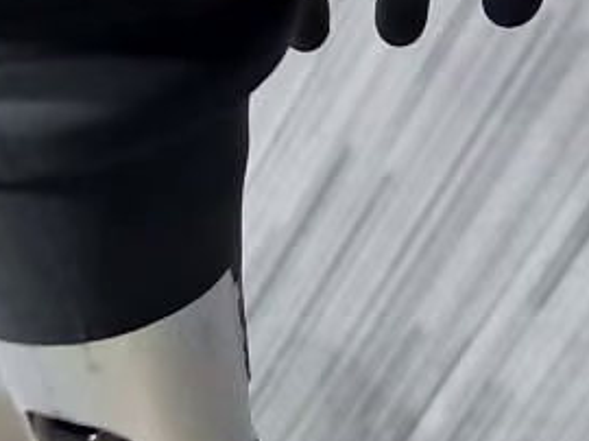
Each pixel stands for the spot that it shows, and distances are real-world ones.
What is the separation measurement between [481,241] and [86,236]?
0.633 m

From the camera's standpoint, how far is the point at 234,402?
0.281 ft

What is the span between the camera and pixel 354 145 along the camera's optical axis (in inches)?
30.77

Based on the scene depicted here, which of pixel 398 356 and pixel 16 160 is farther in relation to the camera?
pixel 398 356

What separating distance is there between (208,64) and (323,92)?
30.81 inches

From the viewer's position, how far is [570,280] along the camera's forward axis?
23.63 inches

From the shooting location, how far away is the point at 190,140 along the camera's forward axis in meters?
0.060

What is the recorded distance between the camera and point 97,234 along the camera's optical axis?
62mm

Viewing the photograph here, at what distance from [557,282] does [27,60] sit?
2.028ft

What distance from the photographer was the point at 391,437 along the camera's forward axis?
68.8 cm

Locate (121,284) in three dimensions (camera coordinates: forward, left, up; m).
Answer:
(0.066, 0.017, -0.006)

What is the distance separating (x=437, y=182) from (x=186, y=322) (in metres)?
0.654

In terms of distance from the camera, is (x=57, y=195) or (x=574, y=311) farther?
(x=574, y=311)

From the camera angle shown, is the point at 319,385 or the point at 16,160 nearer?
the point at 16,160

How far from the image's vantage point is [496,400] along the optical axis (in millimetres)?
624

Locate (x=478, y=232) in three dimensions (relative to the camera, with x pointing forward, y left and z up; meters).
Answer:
(0.663, -0.186, -0.011)

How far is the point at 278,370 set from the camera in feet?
2.612

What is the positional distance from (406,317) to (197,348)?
64.4 cm

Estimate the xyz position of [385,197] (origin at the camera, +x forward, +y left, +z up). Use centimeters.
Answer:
(74.2, -10.2, 2.7)

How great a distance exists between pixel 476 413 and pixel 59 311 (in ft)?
2.050

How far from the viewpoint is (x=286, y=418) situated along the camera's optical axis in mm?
776
